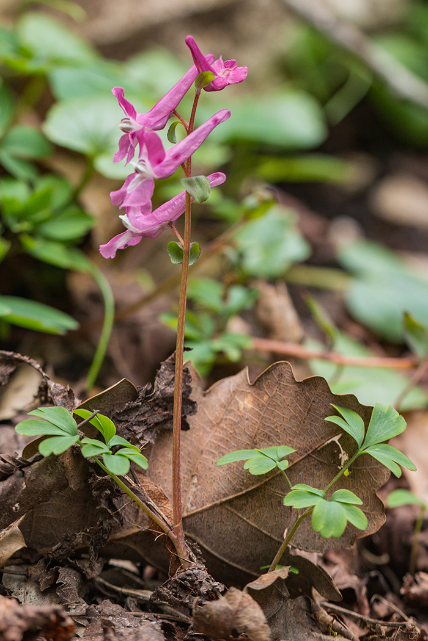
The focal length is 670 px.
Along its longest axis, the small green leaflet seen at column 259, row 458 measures 1.5 centimetres.
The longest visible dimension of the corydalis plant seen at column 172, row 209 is 9.3 centimetres.
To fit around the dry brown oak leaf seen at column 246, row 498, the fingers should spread 4.5 centimetres.
